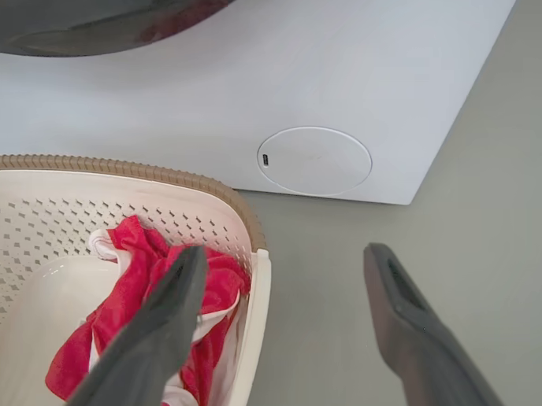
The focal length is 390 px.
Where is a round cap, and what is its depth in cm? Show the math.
Pixel: (313, 160)
Edge pixels: (257, 161), (371, 161)
Span in pixels = 371 - 257 = 114 px
True span ≈ 10.4 cm
Depth = focal length × true span / span in pixels = 390 × 10.4 / 114 = 35.6 cm
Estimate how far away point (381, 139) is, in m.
0.316
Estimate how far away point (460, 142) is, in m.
0.472
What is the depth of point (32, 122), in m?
0.355
